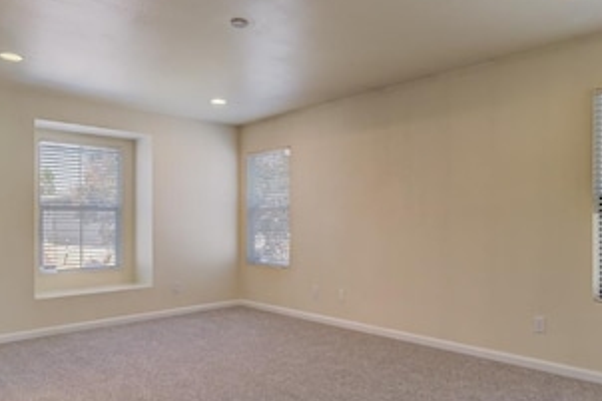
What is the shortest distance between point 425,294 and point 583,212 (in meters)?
1.55

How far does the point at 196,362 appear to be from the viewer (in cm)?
398

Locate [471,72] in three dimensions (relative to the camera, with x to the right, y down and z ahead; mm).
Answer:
(1496, -1096, 4132)

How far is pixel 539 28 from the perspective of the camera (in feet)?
10.9

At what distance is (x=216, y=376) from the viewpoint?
3.61 metres

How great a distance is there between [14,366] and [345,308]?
3098mm

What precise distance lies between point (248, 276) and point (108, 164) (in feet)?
7.45

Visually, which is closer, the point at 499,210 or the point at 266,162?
the point at 499,210

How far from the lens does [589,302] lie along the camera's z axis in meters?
3.36

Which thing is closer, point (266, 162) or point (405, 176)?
point (405, 176)

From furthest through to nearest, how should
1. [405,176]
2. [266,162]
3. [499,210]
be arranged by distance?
[266,162] → [405,176] → [499,210]

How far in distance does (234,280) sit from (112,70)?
3317 mm

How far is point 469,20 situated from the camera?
3186 mm

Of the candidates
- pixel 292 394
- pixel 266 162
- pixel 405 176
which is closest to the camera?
pixel 292 394

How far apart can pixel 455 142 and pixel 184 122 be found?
11.4 ft

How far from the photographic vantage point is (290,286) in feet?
19.3

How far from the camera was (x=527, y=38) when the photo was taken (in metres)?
3.50

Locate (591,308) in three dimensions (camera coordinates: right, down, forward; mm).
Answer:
(2125, 793, 3353)

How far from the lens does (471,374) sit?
3542 mm

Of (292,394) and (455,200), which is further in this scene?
(455,200)

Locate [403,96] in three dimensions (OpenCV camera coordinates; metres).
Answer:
(1.03, -1.00, 4.69)

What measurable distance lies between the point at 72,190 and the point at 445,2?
4579 millimetres

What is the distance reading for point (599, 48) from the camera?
11.1 feet
